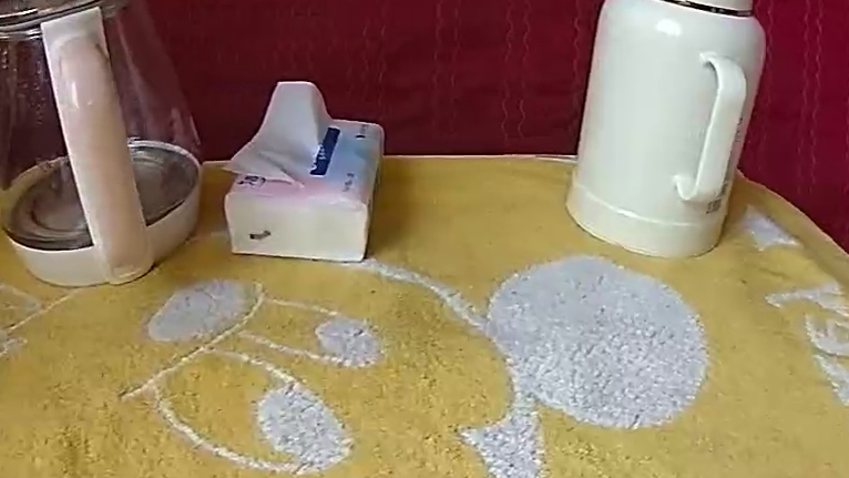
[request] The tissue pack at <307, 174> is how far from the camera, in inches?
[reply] It's roughly 16.9 in from the lens.
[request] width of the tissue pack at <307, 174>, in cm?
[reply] 9.9 cm or so.
